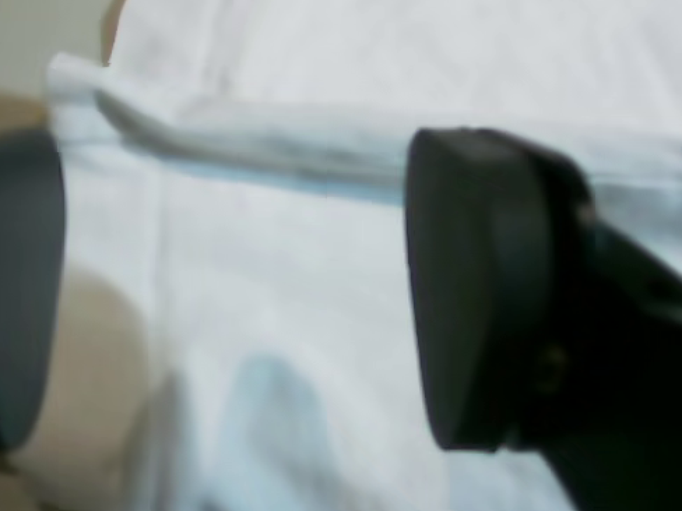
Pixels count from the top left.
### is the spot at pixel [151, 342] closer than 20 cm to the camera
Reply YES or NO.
YES

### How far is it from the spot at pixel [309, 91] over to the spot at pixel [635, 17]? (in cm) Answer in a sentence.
A straight line from the spot at pixel [309, 91] to the spot at pixel [635, 17] would be 9.8 cm long.

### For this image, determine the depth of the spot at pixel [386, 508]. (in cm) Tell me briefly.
The depth of the spot at pixel [386, 508] is 15.7 cm.

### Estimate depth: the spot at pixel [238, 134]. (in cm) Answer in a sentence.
The camera depth at the spot at pixel [238, 134] is 19.2 cm.

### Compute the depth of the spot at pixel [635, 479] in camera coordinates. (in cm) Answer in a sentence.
In this image, the depth of the spot at pixel [635, 479] is roughly 8.0 cm.

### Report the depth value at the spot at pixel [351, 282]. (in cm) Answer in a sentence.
The z-distance from the camera to the spot at pixel [351, 282] is 17.8 cm.

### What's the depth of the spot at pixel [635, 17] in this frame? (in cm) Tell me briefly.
The depth of the spot at pixel [635, 17] is 22.5 cm.

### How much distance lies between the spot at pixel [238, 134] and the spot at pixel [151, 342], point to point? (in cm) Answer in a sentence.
The Euclidean distance from the spot at pixel [238, 134] to the spot at pixel [151, 342] measures 5.8 cm.

